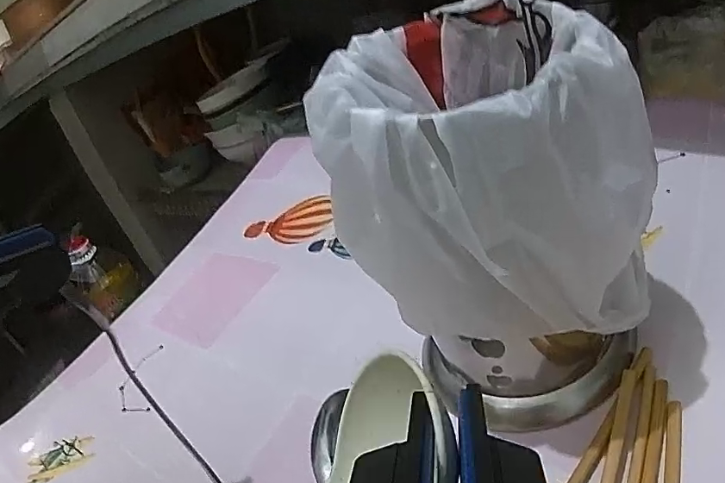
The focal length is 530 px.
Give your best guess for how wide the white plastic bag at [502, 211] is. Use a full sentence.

The white plastic bag at [502, 211] has a width of 0.121 m.

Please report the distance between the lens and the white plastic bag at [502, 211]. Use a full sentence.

From where the picture was taken, the white plastic bag at [502, 211] is about 0.166 m away.

